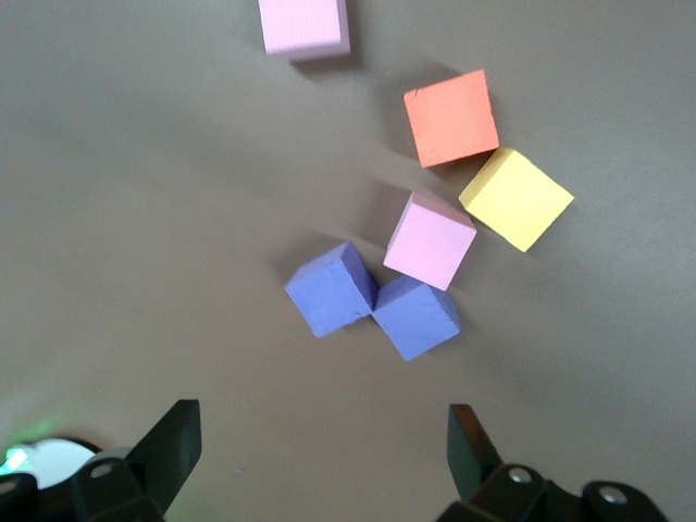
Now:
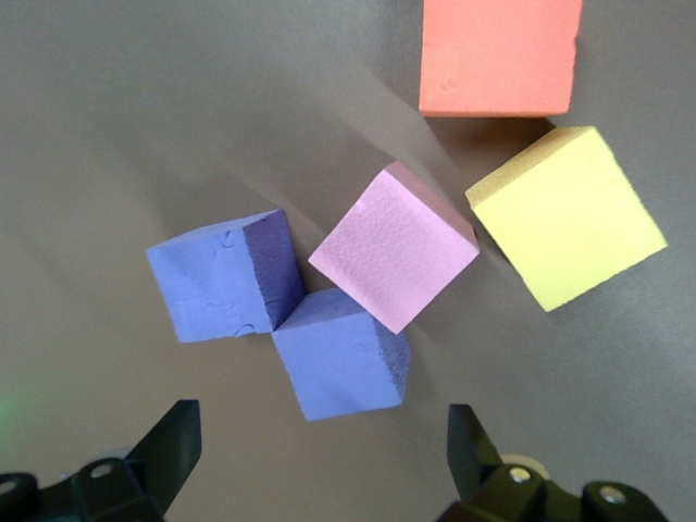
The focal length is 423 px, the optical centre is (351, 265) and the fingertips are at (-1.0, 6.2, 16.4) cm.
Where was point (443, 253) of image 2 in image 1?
[457, 238]
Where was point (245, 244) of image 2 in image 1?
[343, 266]
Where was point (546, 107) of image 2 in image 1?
[487, 147]
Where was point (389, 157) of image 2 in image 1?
[407, 190]
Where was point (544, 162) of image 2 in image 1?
[496, 174]
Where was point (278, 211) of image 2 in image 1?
[349, 242]
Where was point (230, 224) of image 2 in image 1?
[324, 258]
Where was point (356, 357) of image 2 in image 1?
[425, 312]
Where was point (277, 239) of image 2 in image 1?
[355, 259]
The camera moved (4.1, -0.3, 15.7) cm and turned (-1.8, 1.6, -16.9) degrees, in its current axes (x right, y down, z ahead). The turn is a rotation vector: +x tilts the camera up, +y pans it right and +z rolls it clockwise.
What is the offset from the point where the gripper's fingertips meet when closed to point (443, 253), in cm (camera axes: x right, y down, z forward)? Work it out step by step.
Same point in image 1: (457, 238)
Lens distortion: small
Without the rotation = (457, 238) rotated by (1.8, -1.6, 16.9) degrees = (450, 255)
Shift in x = 450 - 443 = 7 px, too small to triangulate
Estimated depth ≈ 19.9 cm
Right of the camera = (x - centre x) × depth / focal length = (443 - 351) × 19.9 / 423 = 4.3 cm
Down from the camera = (y - centre y) × depth / focal length = (253 - 265) × 19.9 / 423 = -0.6 cm
Offset = (right, down, depth) - fingertips = (4.3, -0.6, 19.9) - (-1.0, 6.2, 16.4) = (5.3, -6.8, 3.5) cm
Between the fingers? no
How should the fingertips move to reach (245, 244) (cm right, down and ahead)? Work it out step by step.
Same point in image 1: (343, 266)
Lens distortion: small
Without the rotation = (343, 266) rotated by (1.8, -1.6, 16.9) degrees = (333, 249)
Shift in x = 333 - 245 = 88 px
Pixels from centre = 333 - 351 = -18 px
Depth = (focal length × move right - pixels from centre × move ahead) / shift = (423 × 4.1 - (-18) × 15.7) / 88 = (1734.3 - (-282.6)) / 88 = 2016.9 / 88 = 22.9 cm
Right of the camera = (x - centre x) × depth / focal length = (245 - 351) × 22.9 / 423 = -5.7 cm
Down from the camera = (y - centre y) × depth / focal length = (244 - 265) × 22.9 / 423 = -1.1 cm
Offset = (right, down, depth) - fingertips = (-5.7, -1.1, 22.9) - (-1.0, 6.2, 16.4) = (-4.7, -7.3, 6.5) cm
Between the fingers? no
